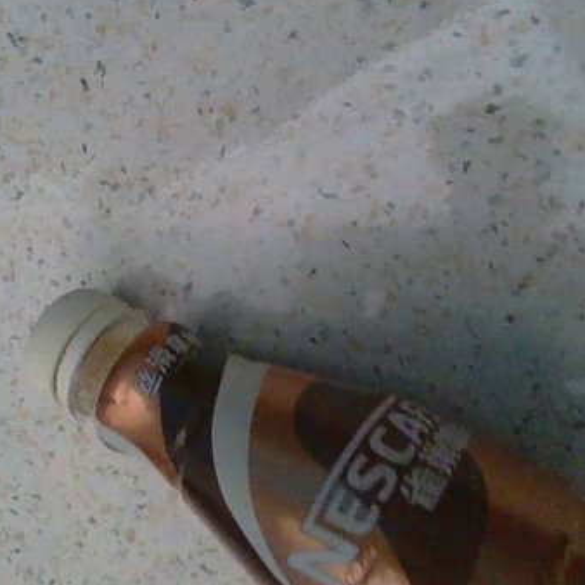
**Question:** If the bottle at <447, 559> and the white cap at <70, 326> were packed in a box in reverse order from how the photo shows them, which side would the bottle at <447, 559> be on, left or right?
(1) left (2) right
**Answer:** (1) left

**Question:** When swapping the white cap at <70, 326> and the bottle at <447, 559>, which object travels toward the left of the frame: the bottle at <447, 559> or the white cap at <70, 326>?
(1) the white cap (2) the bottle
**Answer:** (2) the bottle

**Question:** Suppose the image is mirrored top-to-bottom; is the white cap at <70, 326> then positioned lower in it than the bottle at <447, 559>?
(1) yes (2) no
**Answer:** (1) yes

